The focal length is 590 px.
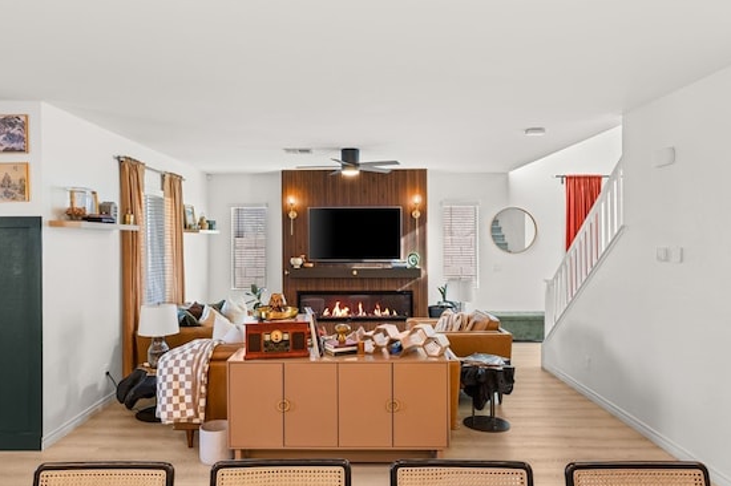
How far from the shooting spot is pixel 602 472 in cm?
171

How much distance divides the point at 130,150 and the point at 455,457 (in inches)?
174

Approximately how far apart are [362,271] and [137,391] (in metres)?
4.47

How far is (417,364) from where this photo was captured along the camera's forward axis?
159 inches

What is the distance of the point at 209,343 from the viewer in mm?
4611

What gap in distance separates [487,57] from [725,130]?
1.63 metres

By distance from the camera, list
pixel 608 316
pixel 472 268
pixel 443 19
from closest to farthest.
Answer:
pixel 443 19 < pixel 608 316 < pixel 472 268

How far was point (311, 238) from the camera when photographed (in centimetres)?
889

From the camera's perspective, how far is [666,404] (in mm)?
4435

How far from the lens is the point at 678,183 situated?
4.32 meters

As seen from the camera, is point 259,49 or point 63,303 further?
point 63,303

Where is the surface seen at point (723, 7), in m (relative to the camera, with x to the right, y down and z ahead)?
(1.60, -1.06, 2.71)

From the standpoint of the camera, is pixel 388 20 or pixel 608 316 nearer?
pixel 388 20

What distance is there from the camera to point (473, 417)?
201 inches

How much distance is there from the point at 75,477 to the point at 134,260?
14.4 ft

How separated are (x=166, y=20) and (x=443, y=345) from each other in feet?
8.96

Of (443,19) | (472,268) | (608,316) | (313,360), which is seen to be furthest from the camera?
(472,268)

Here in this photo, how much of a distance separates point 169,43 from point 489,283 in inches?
285

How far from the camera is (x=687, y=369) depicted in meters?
4.16

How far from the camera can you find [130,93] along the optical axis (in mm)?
4093

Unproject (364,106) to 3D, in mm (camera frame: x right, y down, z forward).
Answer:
(-7, -1063, 4603)

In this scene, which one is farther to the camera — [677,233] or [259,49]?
[677,233]

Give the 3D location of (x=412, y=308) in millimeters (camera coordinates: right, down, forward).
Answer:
(712, 999, 8918)
